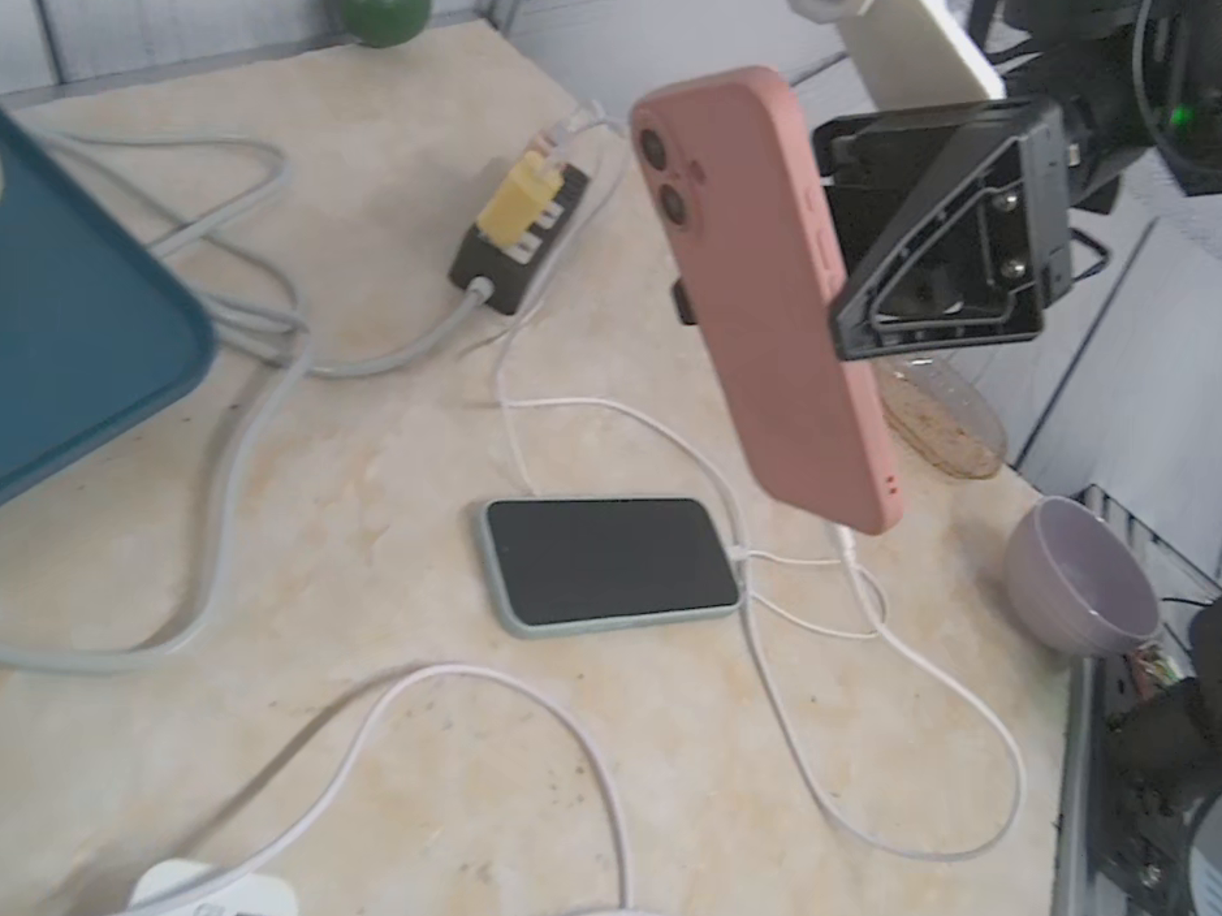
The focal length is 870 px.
From the look of it, the phone located at 720,135 is 0.25m from the camera.
The direct distance between the white power strip located at 251,901 and the phone located at 720,135 works out to 0.26m.
The estimated depth of the white power strip located at 251,901 from the camera is 0.27m.
The longest visible dimension of the phone located at 720,135 is 0.15m.
